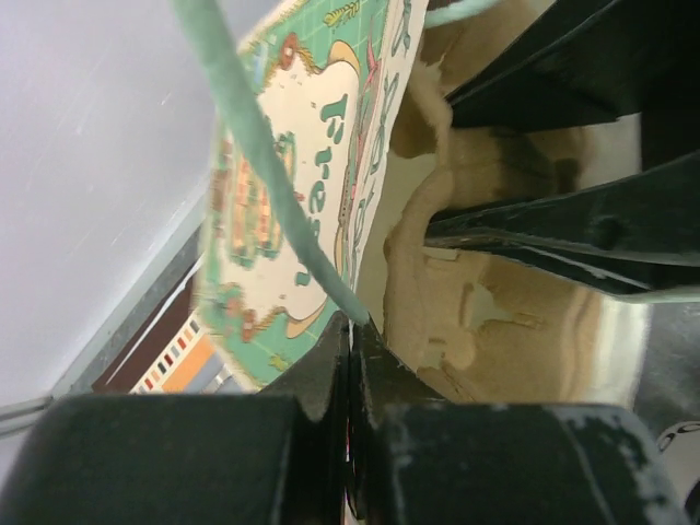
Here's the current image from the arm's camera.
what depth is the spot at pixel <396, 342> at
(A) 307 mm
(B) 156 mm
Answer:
B
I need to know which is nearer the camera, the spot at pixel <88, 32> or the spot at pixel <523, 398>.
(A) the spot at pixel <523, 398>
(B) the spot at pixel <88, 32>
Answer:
A
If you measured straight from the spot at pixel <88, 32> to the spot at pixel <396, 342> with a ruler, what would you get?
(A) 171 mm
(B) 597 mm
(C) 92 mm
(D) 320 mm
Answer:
D
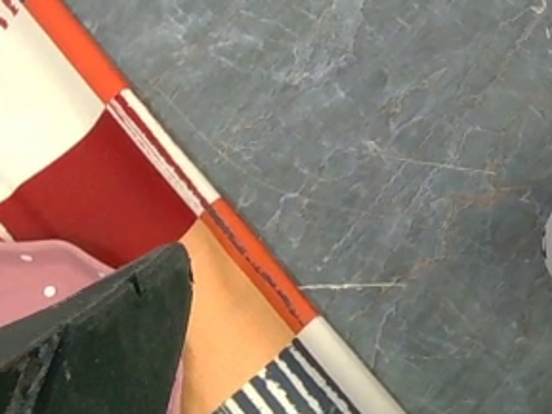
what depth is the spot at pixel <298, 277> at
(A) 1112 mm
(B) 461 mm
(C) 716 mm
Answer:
B
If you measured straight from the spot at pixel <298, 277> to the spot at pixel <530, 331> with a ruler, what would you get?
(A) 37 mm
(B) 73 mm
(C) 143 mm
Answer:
C
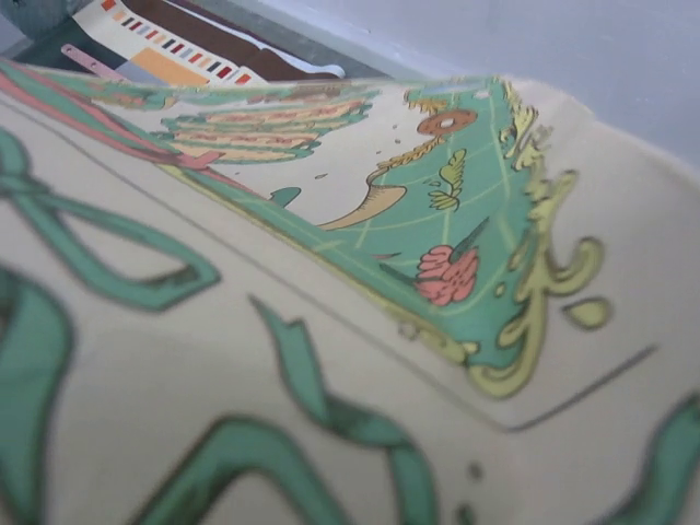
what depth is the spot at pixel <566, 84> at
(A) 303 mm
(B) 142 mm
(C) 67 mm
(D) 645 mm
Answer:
A
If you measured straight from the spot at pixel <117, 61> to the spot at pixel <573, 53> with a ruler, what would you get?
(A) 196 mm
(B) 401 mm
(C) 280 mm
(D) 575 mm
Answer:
B
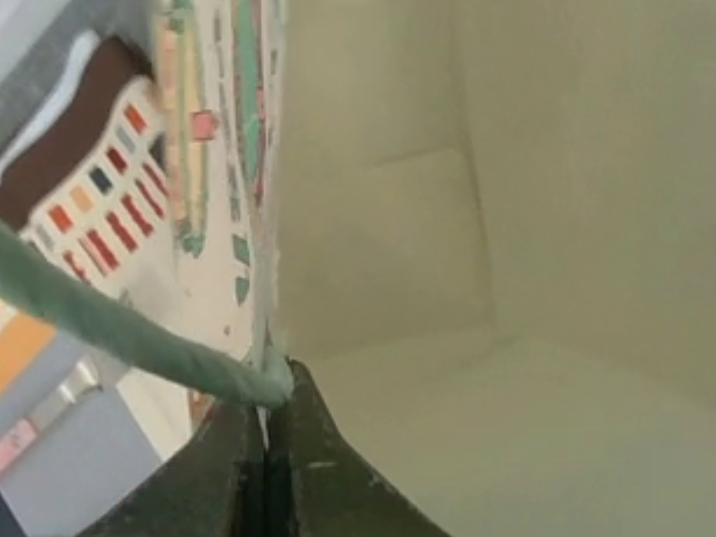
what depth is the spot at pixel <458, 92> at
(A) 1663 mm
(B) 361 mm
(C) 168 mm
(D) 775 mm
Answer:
B
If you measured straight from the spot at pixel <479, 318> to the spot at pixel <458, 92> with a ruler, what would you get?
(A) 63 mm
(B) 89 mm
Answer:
B
